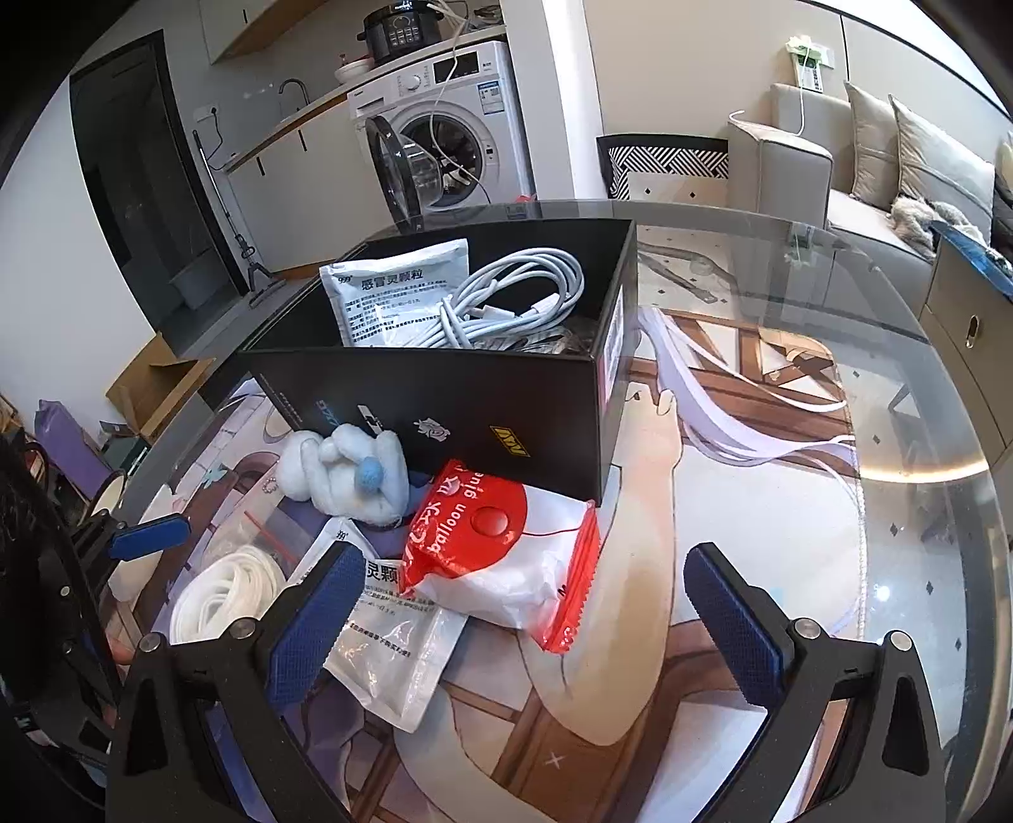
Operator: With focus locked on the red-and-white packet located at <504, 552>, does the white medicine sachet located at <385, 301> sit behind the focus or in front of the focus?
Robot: behind the focus
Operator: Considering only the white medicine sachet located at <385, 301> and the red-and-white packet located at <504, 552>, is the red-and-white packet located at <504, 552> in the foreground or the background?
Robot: the foreground
